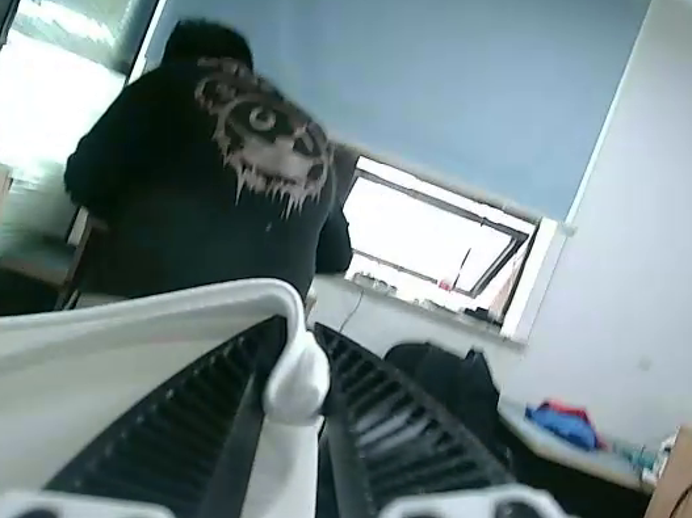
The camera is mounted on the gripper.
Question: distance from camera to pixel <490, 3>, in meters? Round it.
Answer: About 1.88 meters

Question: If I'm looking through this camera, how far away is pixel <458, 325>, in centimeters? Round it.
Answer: About 192 centimeters

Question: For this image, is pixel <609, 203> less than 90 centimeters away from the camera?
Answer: Nope

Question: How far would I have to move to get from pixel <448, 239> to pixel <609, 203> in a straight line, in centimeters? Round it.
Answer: About 54 centimeters

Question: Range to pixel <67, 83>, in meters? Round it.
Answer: About 1.69 meters

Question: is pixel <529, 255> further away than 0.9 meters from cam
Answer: Yep

